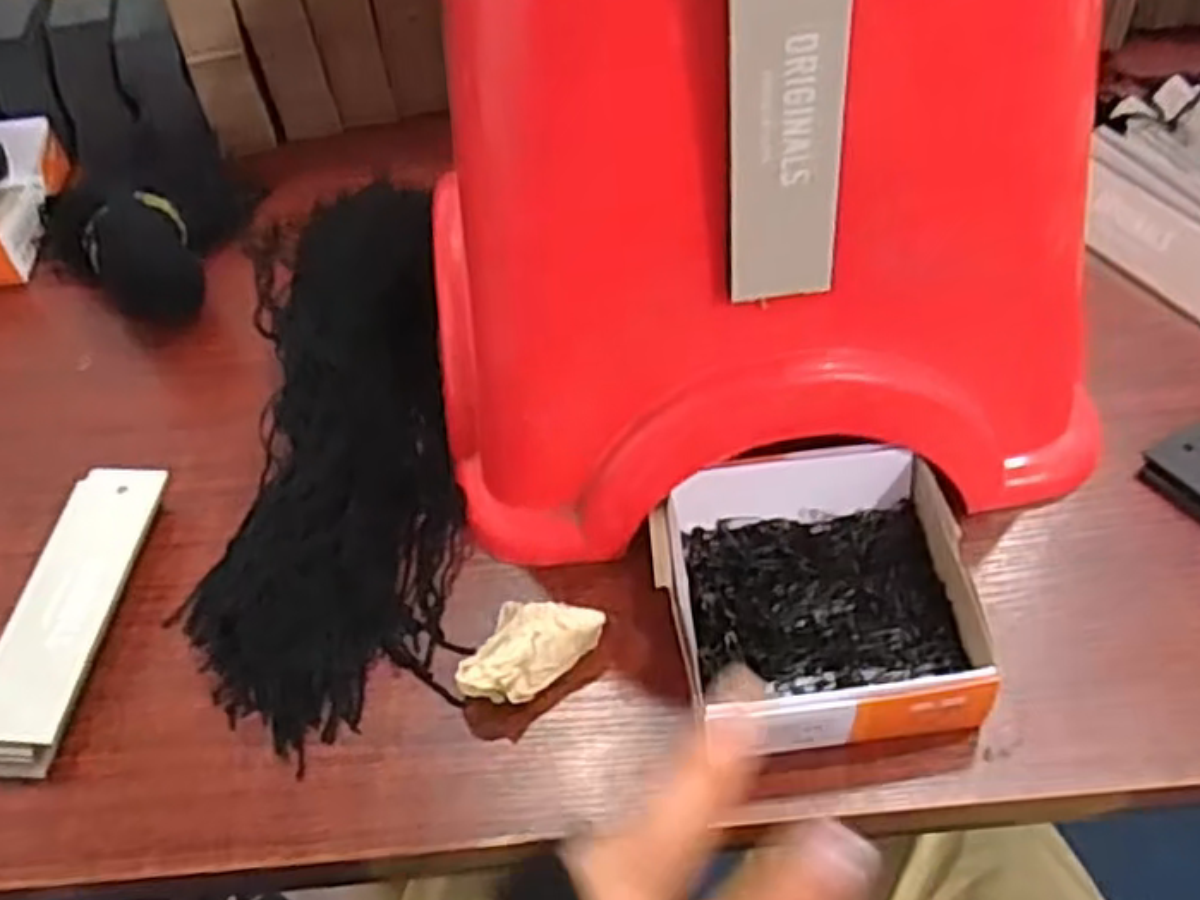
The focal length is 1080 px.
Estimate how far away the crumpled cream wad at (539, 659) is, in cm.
38.7
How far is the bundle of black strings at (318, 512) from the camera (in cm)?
46.5
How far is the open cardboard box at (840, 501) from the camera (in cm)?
38.6
